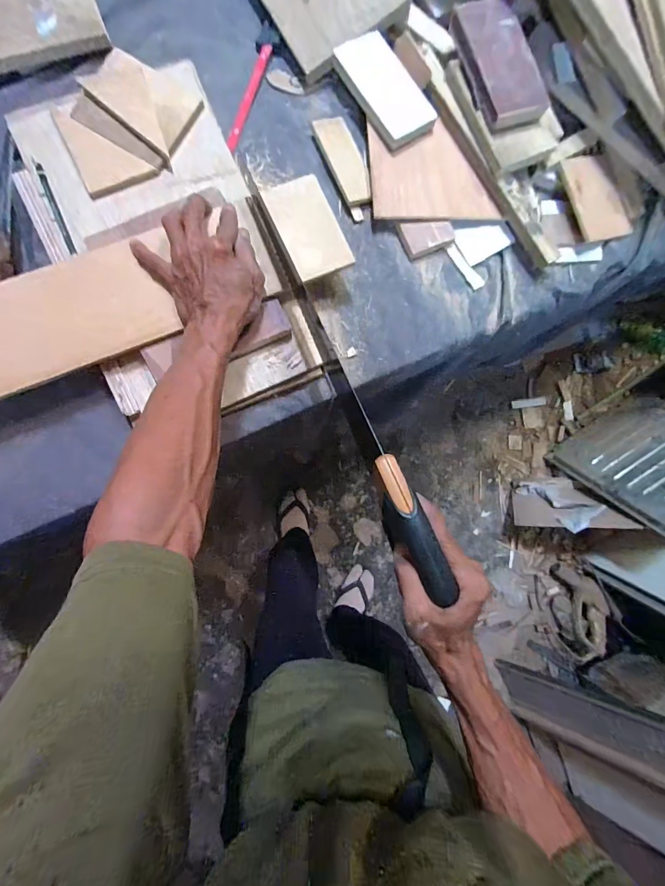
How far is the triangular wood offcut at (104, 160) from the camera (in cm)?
42.4
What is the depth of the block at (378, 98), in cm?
44.8
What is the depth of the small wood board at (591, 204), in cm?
47.8
